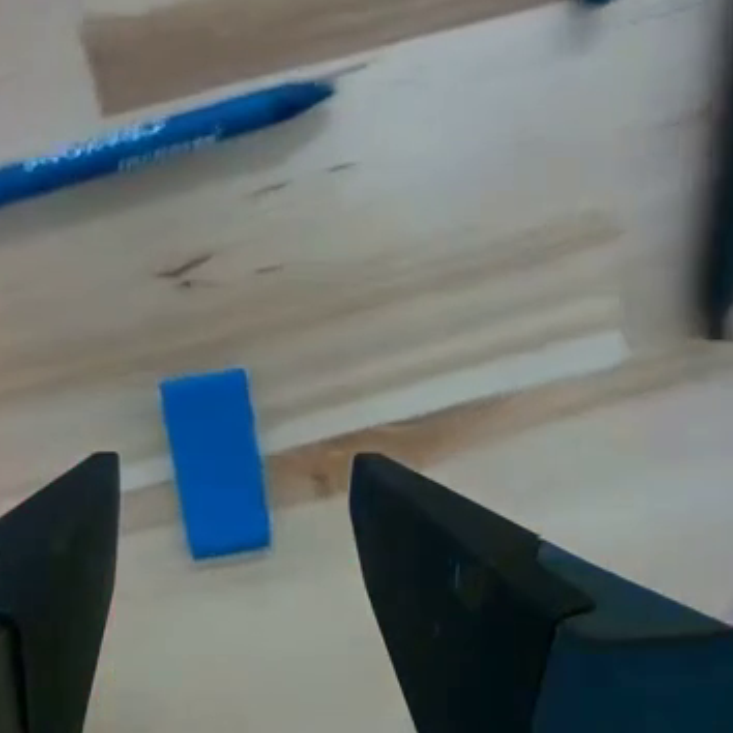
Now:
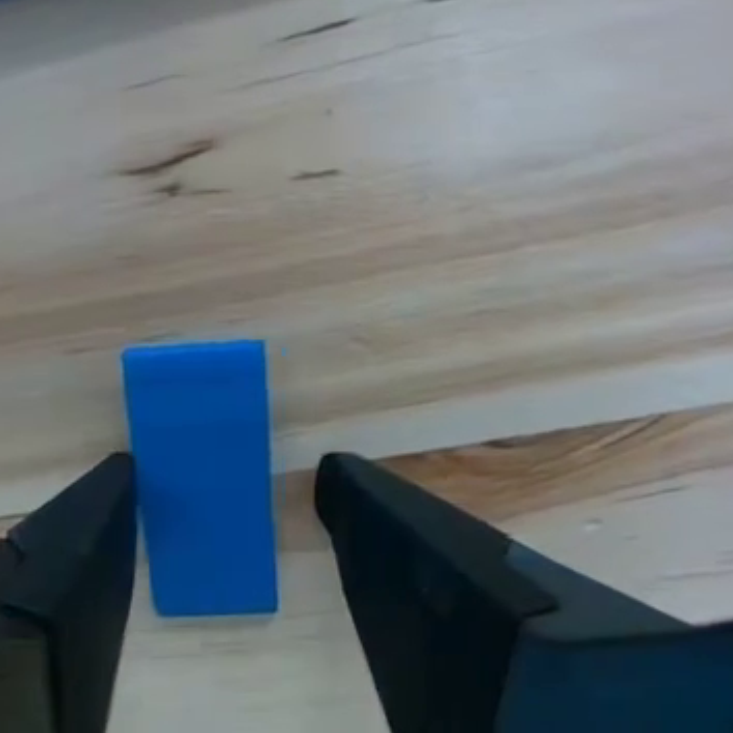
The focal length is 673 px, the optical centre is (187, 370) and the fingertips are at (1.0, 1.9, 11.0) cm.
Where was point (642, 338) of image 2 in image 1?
[482, 348]
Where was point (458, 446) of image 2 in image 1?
[375, 426]
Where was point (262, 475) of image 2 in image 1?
[253, 457]
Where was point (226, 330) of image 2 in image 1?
[223, 365]
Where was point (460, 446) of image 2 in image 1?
[376, 426]
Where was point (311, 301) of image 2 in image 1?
[273, 343]
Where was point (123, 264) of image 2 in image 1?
[157, 330]
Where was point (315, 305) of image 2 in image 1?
[276, 346]
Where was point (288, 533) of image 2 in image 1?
[274, 495]
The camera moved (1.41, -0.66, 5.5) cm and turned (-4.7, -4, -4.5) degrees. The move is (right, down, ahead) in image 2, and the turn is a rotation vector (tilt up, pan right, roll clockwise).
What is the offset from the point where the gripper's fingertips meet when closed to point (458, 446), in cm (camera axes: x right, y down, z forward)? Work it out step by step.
Match in image 1: (375, 426)
Lens distortion: small
Corrected for the turn = (375, 426) rotated by (4.7, 4, 4.5) degrees = (423, 388)
Parallax in y = 388 - 446 = -58 px
Pixels from centre = 388 - 370 = 18 px
Depth = (focal length × move down - pixels from centre × move ahead) / parallax = (673 × (-0.66) - 18 × 5.5) / (-58) = (-444.18 - 99) / (-58) = -543.18 / (-58) = 9.4 cm
Right of the camera = (x - centre x) × depth / focal length = (458 - 187) × 9.4 / 673 = 3.8 cm
Down from the camera = (y - centre y) × depth / focal length = (446 - 370) × 9.4 / 673 = 1.1 cm
From the fingertips = (right, down, depth) - fingertips = (3.8, 1.1, 9.4) - (1.0, 1.9, 11.0) = (2.8, -0.8, -1.6) cm
Between the fingers? maybe
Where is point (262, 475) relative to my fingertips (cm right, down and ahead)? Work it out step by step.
Match in image 1: (253, 457)
Lens distortion: small
Corrected for the turn = (253, 457) rotated by (4.7, 4, 4.5) degrees = (295, 409)
Parallax in y = 409 - 475 = -66 px
Pixels from centre = 409 - 370 = 39 px
Depth = (focal length × move down - pixels from centre × move ahead) / parallax = (673 × (-0.66) - 39 × 5.5) / (-66) = (-444.18 - 214.5) / (-66) = -658.68 / (-66) = 10.0 cm
Right of the camera = (x - centre x) × depth / focal length = (262 - 187) × 10.0 / 673 = 1.1 cm
Down from the camera = (y - centre y) × depth / focal length = (475 - 370) × 10.0 / 673 = 1.6 cm
From the fingertips = (right, down, depth) - fingertips = (1.1, 1.6, 10.0) - (1.0, 1.9, 11.0) = (0.1, -0.3, -1.0) cm
Between the fingers? yes
